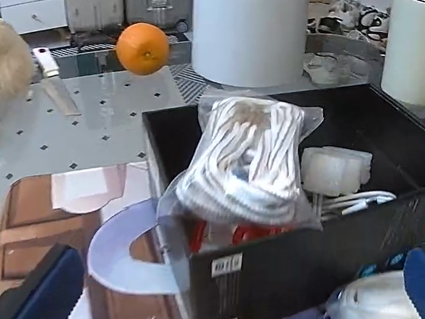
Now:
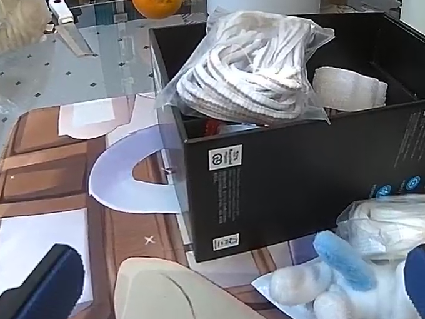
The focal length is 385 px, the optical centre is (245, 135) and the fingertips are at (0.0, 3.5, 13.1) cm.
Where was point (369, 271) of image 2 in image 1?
out of view
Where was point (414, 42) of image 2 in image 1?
[400, 118]
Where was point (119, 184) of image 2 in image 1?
[117, 263]
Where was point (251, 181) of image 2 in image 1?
[249, 279]
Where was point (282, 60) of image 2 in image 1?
[277, 168]
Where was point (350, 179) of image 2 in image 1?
[338, 266]
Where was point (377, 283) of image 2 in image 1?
out of view
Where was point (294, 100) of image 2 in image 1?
[288, 207]
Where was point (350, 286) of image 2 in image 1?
out of view
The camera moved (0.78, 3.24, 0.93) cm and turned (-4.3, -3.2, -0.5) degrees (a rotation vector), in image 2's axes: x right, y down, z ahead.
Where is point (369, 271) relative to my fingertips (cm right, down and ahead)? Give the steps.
Same point in image 1: out of view, so can't triangulate
Estimated depth ≈ 13.4 cm
Right of the camera ≈ 4.7 cm
Down from the camera ≈ 5.1 cm
Offset = (right, down, depth) - fingertips = (4.7, 5.1, 13.4) - (0.0, 3.5, 13.1) = (4.7, 1.6, 0.3) cm
Between the fingers? maybe
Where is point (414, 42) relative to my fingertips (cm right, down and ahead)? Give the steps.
Same point in image 1: (400, 118)
Lens distortion: too large to triangulate
Estimated depth ≈ 24.0 cm
Right of the camera ≈ 11.5 cm
Down from the camera ≈ -6.4 cm
Offset = (right, down, depth) - fingertips = (11.5, -6.4, 24.0) - (0.0, 3.5, 13.1) = (11.5, -9.9, 10.9) cm
Between the fingers? no
